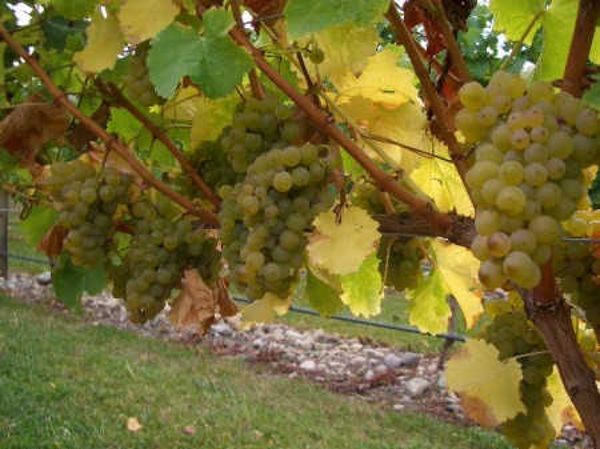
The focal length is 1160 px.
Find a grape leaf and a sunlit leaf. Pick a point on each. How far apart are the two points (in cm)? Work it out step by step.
Grape leaf: at (198, 57), depth ~ 98.7 cm
Sunlit leaf: at (486, 383), depth ~ 102.5 cm
Offset in the image plane ~ 37.7 cm
Depth offset = 102.5 - 98.7 = 3.8 cm
Straight-line distance = sqrt(offset in the image plane**2 + depth offset**2) = sqrt(37.7**2 + 3.8**2) = 37.9 cm
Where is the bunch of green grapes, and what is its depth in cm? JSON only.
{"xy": [272, 219], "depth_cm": 100.2}
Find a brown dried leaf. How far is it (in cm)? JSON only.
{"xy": [192, 301], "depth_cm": 116.1}
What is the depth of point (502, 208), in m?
0.808
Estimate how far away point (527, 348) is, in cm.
109.7
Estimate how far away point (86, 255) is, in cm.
122.1
